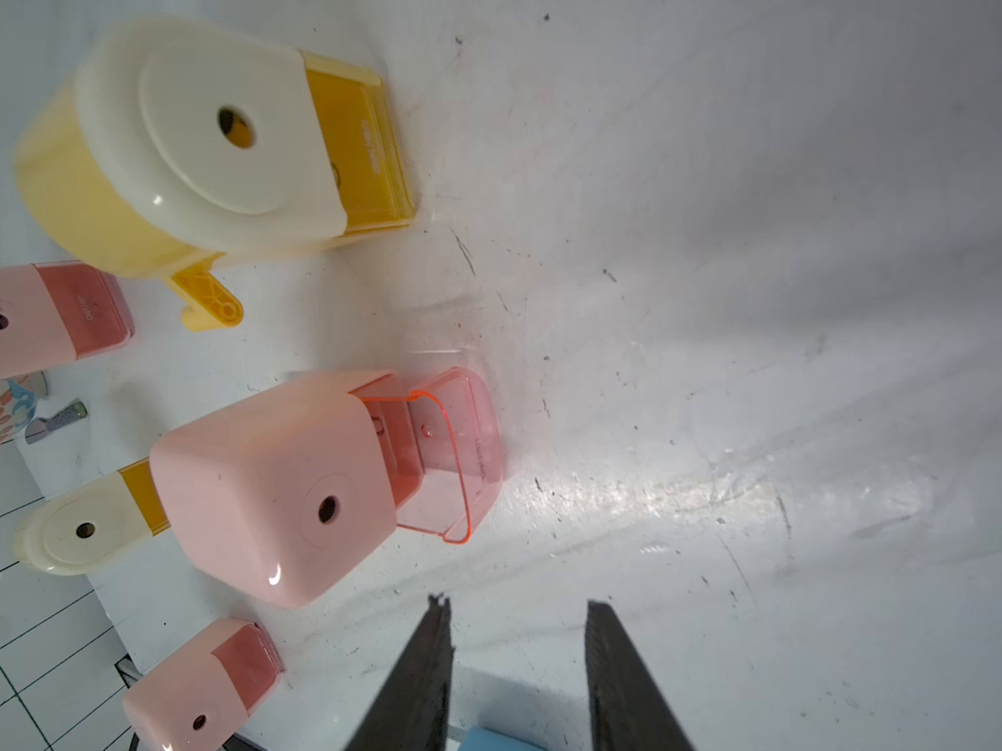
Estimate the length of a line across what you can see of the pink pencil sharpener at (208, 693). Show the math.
Actual size ≈ 7.1 cm
Edges: (173, 653), (239, 728)
Apparent size = √((239 - 173)² + (728 - 653)²) = 100 px
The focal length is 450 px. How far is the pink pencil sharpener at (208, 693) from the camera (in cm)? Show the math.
Distance from the camera = focal length · actual size / apparent size = 450 · 7.1 / 100 = 31.9 cm
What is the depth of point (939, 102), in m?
0.09
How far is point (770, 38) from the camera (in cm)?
10.3
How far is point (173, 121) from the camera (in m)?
0.09
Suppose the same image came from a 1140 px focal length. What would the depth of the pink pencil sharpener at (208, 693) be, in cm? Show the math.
Distance from the camera = focal length · actual size / apparent size = 1140 · 7.1 / 100 = 80.9 cm
